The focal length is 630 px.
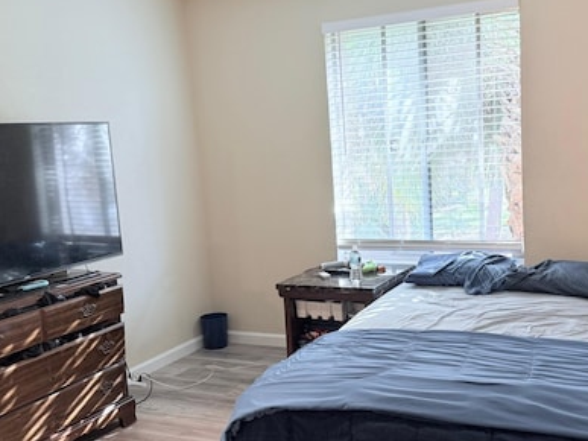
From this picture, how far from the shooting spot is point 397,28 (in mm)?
3992

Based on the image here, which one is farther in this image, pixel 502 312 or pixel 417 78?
pixel 417 78

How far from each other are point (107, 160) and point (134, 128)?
2.26 ft

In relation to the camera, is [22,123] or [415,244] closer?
[22,123]

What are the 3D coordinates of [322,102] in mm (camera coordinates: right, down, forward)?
(201, -799, 4307)

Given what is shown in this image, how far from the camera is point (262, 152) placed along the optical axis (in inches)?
180

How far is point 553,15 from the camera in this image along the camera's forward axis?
11.5ft

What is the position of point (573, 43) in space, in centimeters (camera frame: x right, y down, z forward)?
(158, -100, 348)

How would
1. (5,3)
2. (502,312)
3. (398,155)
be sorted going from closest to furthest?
(502,312) → (5,3) → (398,155)

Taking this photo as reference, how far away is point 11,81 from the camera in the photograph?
137 inches

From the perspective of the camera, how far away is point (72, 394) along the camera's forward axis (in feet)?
10.5

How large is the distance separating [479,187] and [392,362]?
1827 millimetres

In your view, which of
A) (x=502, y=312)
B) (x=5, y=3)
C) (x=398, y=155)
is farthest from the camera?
(x=398, y=155)

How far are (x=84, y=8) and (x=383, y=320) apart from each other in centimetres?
259

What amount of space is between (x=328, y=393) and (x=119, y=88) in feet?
9.10

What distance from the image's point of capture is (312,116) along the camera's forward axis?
171 inches

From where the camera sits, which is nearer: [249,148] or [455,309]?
[455,309]

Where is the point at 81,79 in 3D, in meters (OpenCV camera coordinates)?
(-1.26, -0.84, 3.89)

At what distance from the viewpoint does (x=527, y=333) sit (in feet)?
8.59

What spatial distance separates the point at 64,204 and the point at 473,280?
2185 mm

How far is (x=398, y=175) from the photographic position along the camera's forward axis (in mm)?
4112

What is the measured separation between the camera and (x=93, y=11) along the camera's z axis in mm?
3958

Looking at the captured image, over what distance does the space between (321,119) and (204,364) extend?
73.6 inches
